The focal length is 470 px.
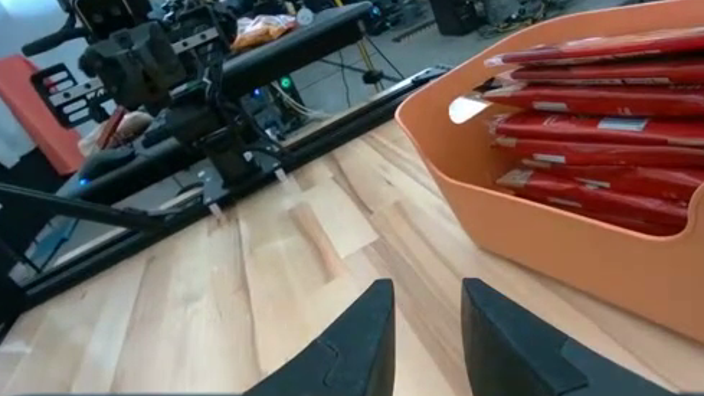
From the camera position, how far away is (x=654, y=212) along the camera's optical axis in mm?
250

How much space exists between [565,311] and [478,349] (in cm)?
20.8

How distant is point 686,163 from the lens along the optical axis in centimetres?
23.3

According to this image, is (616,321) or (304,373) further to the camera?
(616,321)

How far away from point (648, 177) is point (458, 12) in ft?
13.955

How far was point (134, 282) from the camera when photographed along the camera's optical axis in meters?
0.590

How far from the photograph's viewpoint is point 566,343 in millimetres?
70

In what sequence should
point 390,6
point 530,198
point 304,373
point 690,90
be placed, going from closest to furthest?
1. point 304,373
2. point 690,90
3. point 530,198
4. point 390,6

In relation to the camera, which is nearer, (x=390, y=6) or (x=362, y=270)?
(x=362, y=270)

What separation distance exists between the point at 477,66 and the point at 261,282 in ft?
0.919

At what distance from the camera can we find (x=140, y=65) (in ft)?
1.596

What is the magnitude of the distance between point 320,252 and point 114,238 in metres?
0.406

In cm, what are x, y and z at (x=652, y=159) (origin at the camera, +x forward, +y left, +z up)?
(24.7, -16.7, 2.2)

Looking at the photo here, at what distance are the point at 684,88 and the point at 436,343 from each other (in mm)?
199

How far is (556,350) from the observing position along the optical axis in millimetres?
67

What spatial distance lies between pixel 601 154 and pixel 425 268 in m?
0.153

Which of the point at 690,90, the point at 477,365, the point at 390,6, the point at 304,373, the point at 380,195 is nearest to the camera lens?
the point at 304,373

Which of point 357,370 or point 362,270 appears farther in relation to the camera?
point 362,270

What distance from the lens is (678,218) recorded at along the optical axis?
0.785ft

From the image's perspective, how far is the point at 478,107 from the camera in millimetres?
381

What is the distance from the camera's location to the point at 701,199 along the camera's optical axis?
6.19 inches

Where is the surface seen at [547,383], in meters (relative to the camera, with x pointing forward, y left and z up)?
(0.060, -0.027, -0.025)

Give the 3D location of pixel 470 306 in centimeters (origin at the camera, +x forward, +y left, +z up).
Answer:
(9.3, -2.4, -2.2)
